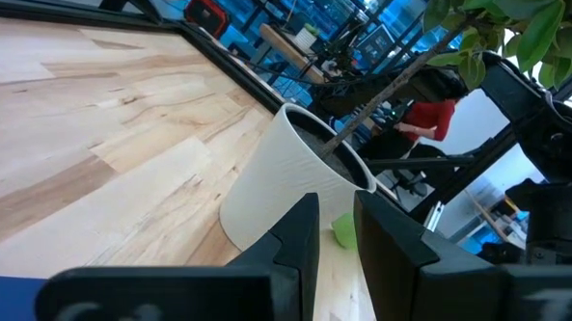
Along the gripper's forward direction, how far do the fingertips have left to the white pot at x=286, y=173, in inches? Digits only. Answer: 6.5
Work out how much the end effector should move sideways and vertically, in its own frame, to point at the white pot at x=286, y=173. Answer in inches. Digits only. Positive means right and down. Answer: [-1.2, 2.4]
